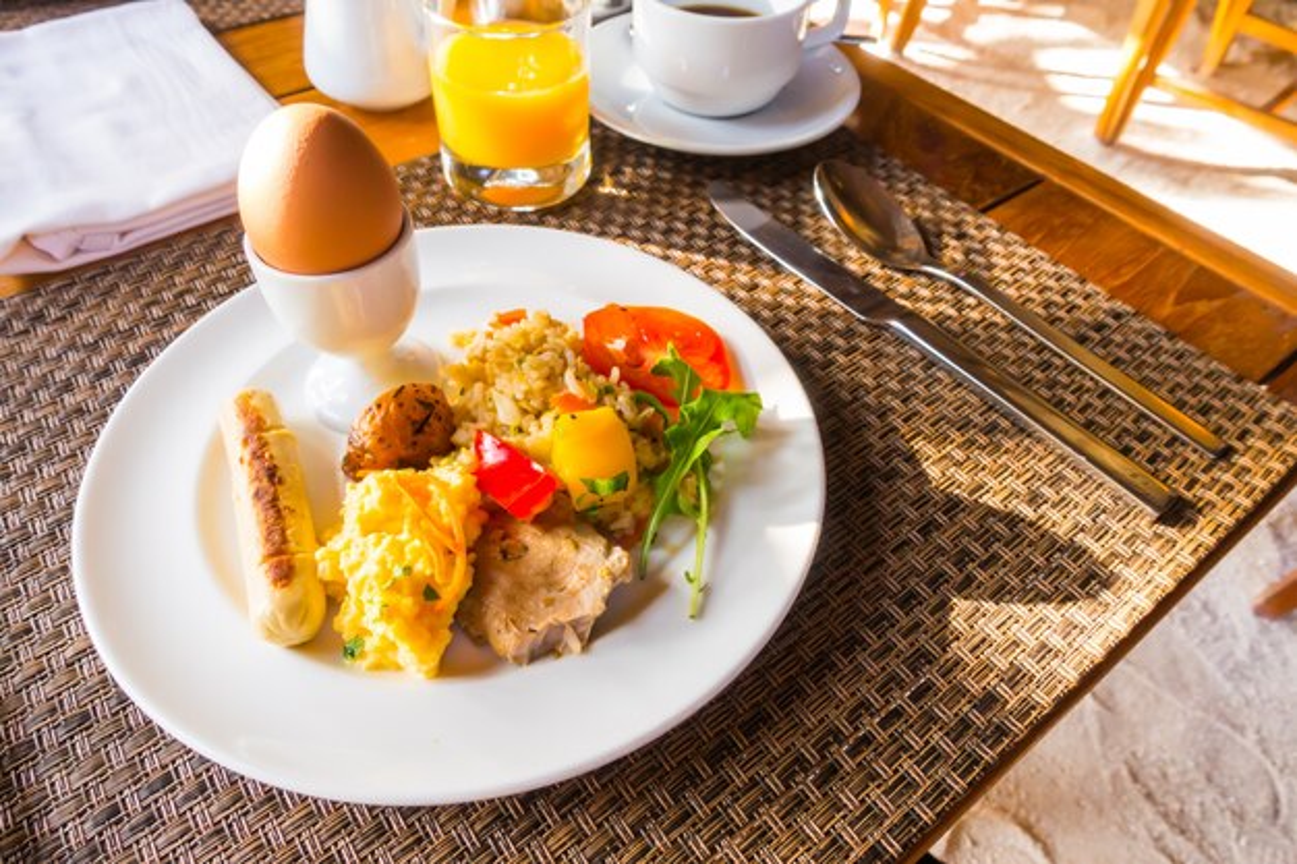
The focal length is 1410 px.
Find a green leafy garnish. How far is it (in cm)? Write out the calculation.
Pixel: (693, 458)
Edge pixels: (690, 616), (697, 373)
Apparent size = √((697 − 690)² + (616 − 373)²) = 243 px
Actual size ≈ 8.3 cm
Depth = focal length × actual size / apparent size = 1410 × 8.3 / 243 = 48.2 cm
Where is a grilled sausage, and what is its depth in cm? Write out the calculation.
Pixel: (272, 521)
Edge pixels: (249, 390), (295, 643)
Apparent size = √((295 − 249)² + (643 − 390)²) = 257 px
Actual size ≈ 8.3 cm
Depth = focal length × actual size / apparent size = 1410 × 8.3 / 257 = 45.5 cm
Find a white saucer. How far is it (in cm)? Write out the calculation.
Pixel: (713, 135)
Edge pixels: (591, 92), (850, 112)
Apparent size = √((850 − 591)² + (112 − 92)²) = 260 px
Actual size ≈ 12.2 cm
Depth = focal length × actual size / apparent size = 1410 × 12.2 / 260 = 66.2 cm
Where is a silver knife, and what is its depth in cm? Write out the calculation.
Pixel: (935, 347)
Edge pixels: (707, 189), (1171, 504)
Apparent size = √((1171 − 707)² + (504 − 189)²) = 561 px
Actual size ≈ 22.2 cm
Depth = focal length × actual size / apparent size = 1410 × 22.2 / 561 = 55.8 cm
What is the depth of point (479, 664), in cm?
44.4
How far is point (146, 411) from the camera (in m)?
0.498
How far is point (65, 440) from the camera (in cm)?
51.6
